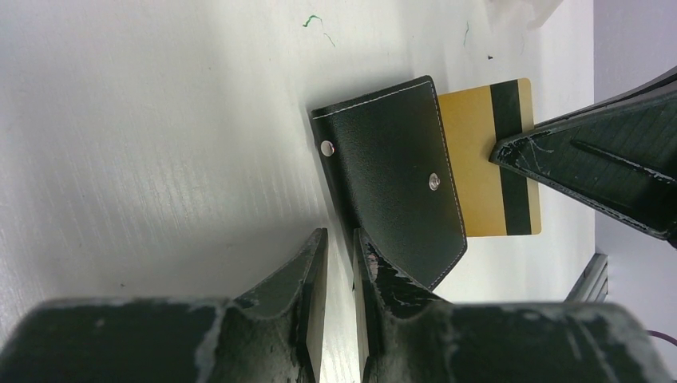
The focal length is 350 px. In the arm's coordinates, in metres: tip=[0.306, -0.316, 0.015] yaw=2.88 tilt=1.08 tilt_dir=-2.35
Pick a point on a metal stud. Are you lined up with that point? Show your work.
Metal stud: at (433, 181)
Where the gripper would land if it went straight down: (328, 234)
Error right in the picture ≈ 0.054 m
Error up in the picture ≈ 0.024 m
Picture right, in the arm's axes = (cos(yaw), sin(yaw)) = (cos(2.88), sin(2.88)) = (-0.966, 0.259)
Picture up, in the arm's axes = (-sin(yaw), cos(yaw)) = (-0.259, -0.966)
Move = error right × picture right + error up × picture up = 0.054 × (-0.966, 0.259) + 0.024 × (-0.259, -0.966) = (-0.058, -0.009) m
Target = tip + move = (0.306, -0.316) + (-0.058, -0.009) = (0.248, -0.325) m
Length of the move = √((-0.058)² + (-0.009)²) = 0.059 m
Lined up (within 0.02 m)? 0.059 ≥ 0.02, so no
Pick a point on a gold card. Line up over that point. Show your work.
Gold card: at (479, 152)
Where the gripper would land if it went straight down: (328, 234)
Error right in the picture ≈ 0.078 m
Error up in the picture ≈ 0.040 m
Picture right, in the arm's axes = (cos(yaw), sin(yaw)) = (cos(2.88), sin(2.88)) = (-0.966, 0.259)
Picture up, in the arm's axes = (-sin(yaw), cos(yaw)) = (-0.259, -0.966)
Move = error right × picture right + error up × picture up = 0.078 × (-0.966, 0.259) + 0.040 × (-0.259, -0.966) = (-0.086, -0.018) m
Target = tip + move = (0.306, -0.316) + (-0.086, -0.018) = (0.220, -0.334) m
Length of the move = √((-0.086)² + (-0.018)²) = 0.088 m
Lined up before moving (within 0.02 m)? 0.088 ≥ 0.02, so no
